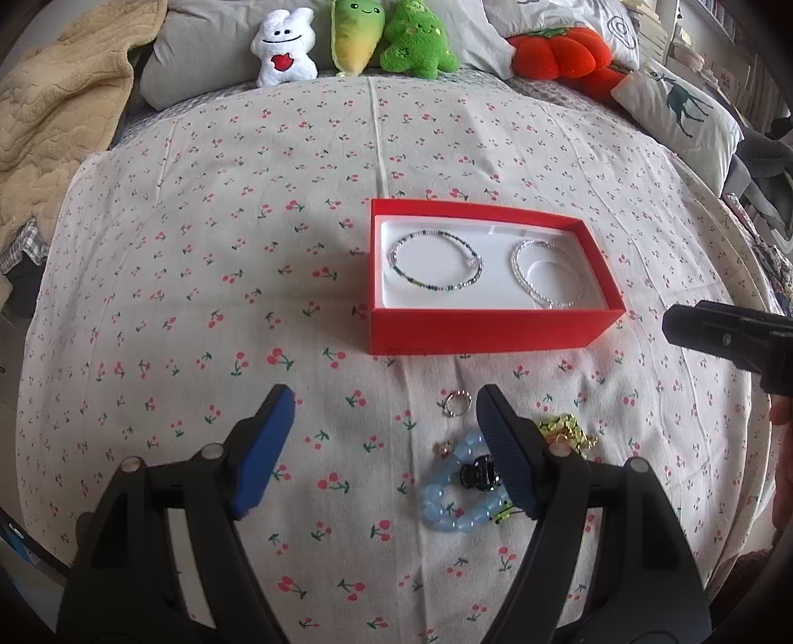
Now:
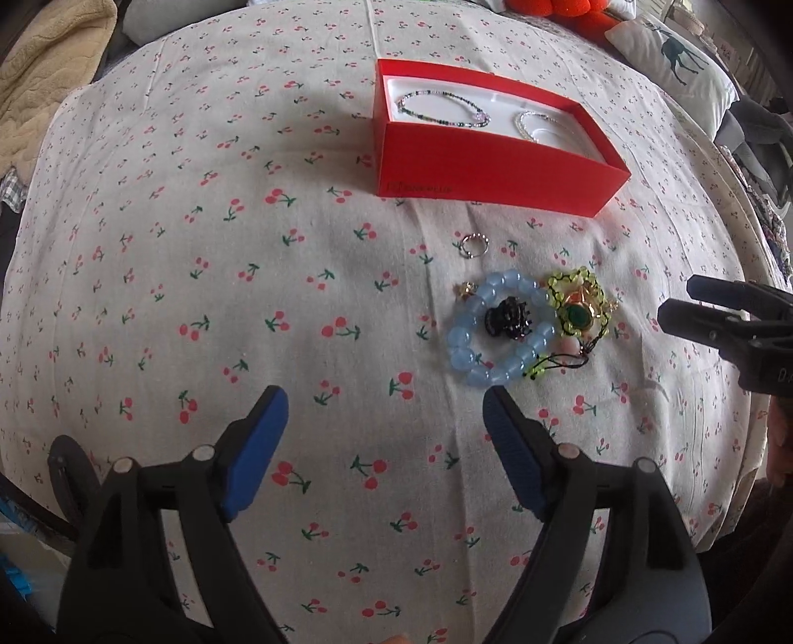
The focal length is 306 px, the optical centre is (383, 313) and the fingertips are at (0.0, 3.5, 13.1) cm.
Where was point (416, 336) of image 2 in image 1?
[396, 492]
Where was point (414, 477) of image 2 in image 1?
[386, 596]
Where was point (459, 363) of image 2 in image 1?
[430, 515]
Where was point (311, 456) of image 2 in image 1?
[307, 575]
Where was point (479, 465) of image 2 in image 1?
[440, 590]
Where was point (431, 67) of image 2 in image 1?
[427, 204]
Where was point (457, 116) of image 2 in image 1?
[450, 266]
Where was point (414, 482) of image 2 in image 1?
[385, 599]
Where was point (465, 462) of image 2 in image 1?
[428, 588]
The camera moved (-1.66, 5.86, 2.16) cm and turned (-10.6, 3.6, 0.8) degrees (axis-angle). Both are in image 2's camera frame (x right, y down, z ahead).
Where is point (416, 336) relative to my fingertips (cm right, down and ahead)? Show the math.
Same point in image 1: (396, 492)
Lens distortion: too large to triangulate
Estimated depth ≈ 14.1 cm
Right of the camera = (x - centre x) × depth / focal length = (416 - 383) × 14.1 / 306 = 1.5 cm
Down from the camera = (y - centre y) × depth / focal length = (336 - 313) × 14.1 / 306 = 1.1 cm
From the fingertips = (right, down, depth) - fingertips = (1.5, 1.1, 14.1) - (0.0, 3.5, 13.1) = (1.5, -2.4, 1.0) cm
Between the fingers? no
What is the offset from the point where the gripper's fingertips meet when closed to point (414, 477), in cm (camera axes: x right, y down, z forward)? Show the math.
Same point in image 1: (386, 596)
Lens distortion: large, but it mostly cancels out here
With the camera's turn undone = (386, 596) rotated by (10.6, -3.6, -0.8) degrees = (371, 506)
Parallax in x = 371 - 414 = -43 px
Pixels from centre = 371 - 383 = -12 px
Depth = (focal length × move right - pixels from centre × move ahead) / parallax = (306 × (-1.66) - (-12) × 2.16) / (-43) = (-507.96 - (-25.92)) / (-43) = -482.04 / (-43) = 11.2 cm
Right of the camera ≈ 1.3 cm
Down from the camera ≈ 6.8 cm
From the fingertips = (right, down, depth) - fingertips = (1.3, 6.8, 11.2) - (0.0, 3.5, 13.1) = (1.3, 3.3, -1.9) cm
Between the fingers? no
